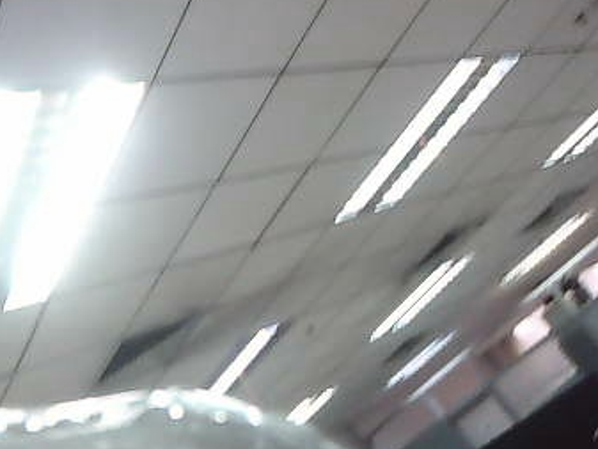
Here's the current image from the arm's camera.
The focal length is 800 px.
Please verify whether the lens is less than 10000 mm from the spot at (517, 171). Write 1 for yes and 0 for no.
1

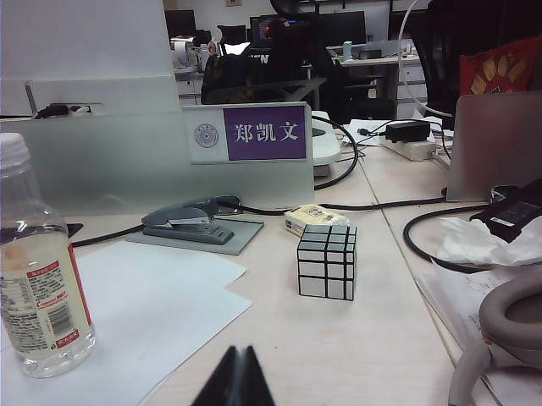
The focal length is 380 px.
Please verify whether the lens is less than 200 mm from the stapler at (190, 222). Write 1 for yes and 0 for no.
0

